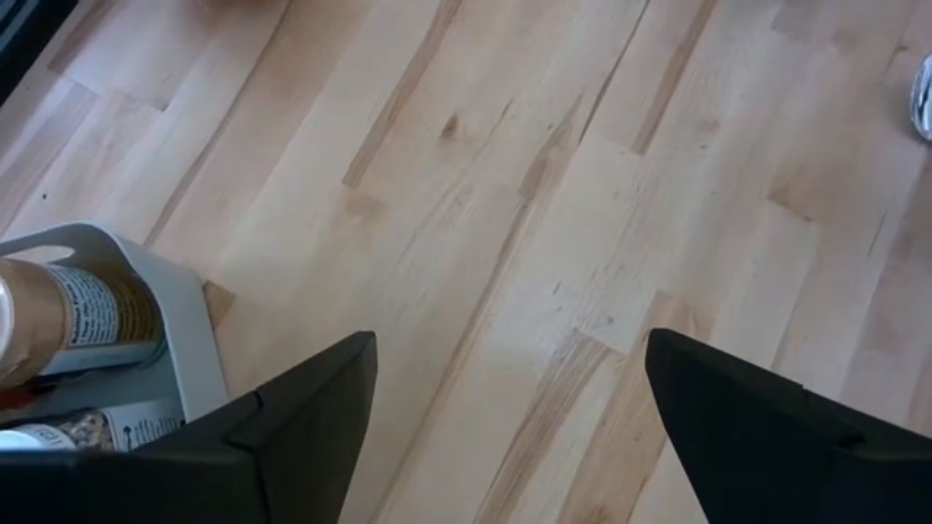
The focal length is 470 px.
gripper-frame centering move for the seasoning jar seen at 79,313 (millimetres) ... 192 to the left, then 39 down
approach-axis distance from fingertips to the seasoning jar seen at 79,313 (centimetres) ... 9.9
